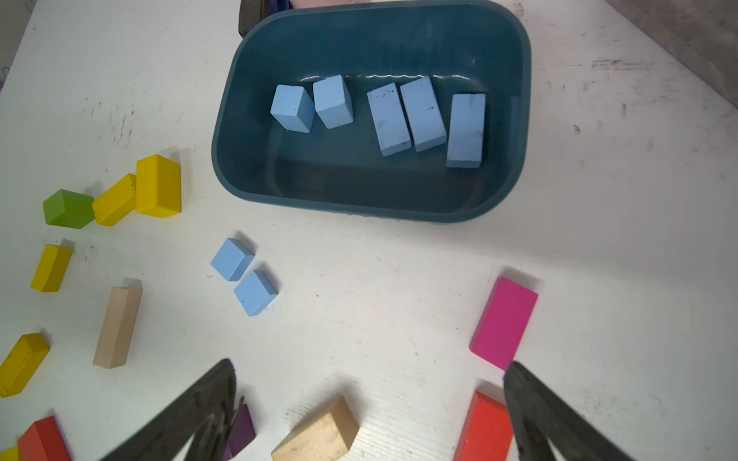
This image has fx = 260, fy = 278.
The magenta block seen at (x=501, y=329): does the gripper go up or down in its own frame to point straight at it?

Down

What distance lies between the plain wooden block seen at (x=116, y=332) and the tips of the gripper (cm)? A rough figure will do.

32 centimetres

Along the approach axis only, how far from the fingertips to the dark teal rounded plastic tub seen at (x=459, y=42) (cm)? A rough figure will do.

21 centimetres

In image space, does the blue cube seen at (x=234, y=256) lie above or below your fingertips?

Above

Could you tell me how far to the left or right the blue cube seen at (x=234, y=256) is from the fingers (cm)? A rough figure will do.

14 centimetres left

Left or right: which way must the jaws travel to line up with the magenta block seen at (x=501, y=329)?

Right

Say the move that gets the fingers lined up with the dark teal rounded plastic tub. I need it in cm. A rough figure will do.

8 centimetres right, 12 centimetres up

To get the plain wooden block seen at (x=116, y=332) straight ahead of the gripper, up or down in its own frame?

Down

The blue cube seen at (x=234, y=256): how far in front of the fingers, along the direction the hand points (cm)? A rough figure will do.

15 centimetres

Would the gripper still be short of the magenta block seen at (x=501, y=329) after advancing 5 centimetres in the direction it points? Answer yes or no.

Yes

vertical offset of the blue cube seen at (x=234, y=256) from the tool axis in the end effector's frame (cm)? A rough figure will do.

5 centimetres down

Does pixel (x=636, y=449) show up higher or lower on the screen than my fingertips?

Lower

